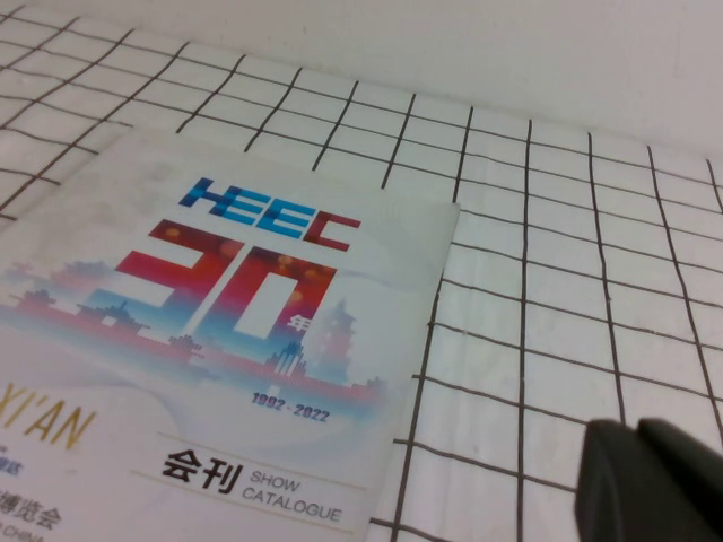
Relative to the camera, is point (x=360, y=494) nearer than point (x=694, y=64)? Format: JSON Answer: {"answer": true}
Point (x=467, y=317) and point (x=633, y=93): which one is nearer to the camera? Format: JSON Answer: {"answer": "point (x=467, y=317)"}
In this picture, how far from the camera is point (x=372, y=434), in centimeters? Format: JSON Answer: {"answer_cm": 29.3}
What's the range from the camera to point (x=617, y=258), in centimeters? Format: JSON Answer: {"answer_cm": 43.4}
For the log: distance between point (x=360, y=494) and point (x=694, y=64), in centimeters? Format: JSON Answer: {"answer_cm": 42.3}
